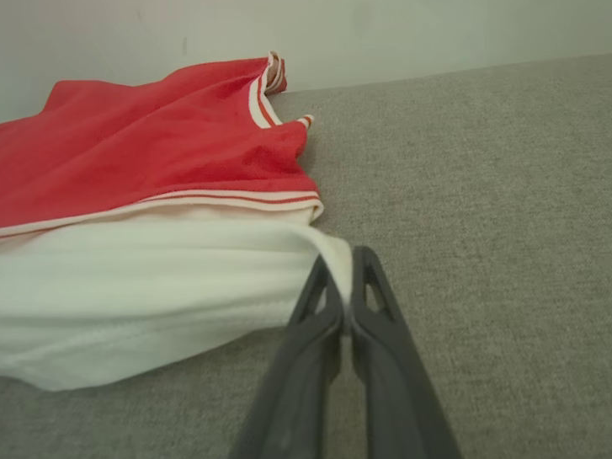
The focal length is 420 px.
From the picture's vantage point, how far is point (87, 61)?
17.66 inches

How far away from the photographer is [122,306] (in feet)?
0.423

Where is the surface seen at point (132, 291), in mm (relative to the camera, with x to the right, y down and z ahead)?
(-52, 19, 132)

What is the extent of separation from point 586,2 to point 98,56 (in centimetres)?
46.5

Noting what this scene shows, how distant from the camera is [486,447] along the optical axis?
93mm

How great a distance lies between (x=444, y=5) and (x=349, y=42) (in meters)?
0.092

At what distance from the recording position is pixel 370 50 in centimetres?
40.0

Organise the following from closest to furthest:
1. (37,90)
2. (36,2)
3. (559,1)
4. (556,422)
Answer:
(556,422) → (559,1) → (36,2) → (37,90)

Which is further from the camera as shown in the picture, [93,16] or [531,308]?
[93,16]

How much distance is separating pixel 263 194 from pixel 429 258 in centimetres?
7.7

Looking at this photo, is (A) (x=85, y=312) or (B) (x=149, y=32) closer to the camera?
(A) (x=85, y=312)

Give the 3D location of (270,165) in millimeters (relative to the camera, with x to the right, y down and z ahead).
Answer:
(-15, -29, 194)

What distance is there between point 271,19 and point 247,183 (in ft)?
0.912

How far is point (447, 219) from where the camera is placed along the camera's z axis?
0.496 ft

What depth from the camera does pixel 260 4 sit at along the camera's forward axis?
15.43 inches

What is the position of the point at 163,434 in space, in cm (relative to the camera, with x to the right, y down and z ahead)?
(-3.8, 5.5, 11.4)

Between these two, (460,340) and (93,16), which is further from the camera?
(93,16)

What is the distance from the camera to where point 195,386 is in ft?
0.403

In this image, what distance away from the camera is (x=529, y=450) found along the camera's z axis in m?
0.090

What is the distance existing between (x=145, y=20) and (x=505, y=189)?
0.388 metres

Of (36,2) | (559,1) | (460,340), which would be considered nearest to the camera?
(460,340)

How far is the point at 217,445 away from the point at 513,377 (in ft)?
0.265

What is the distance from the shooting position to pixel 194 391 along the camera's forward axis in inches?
4.78
